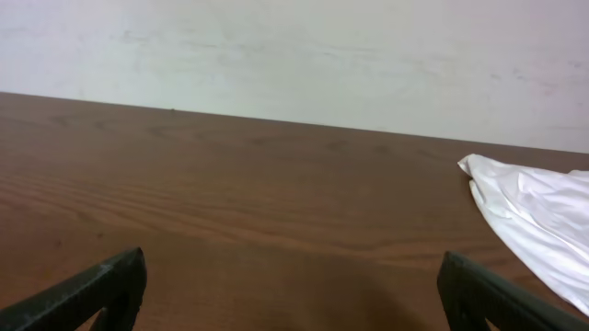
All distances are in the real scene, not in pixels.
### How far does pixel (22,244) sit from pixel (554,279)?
Roughly 55.0 centimetres in a straight line.

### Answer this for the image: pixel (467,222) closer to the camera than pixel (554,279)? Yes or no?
no

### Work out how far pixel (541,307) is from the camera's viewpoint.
Estimated at 6.1 centimetres.

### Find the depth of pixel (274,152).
I'd estimate 50.7 centimetres.

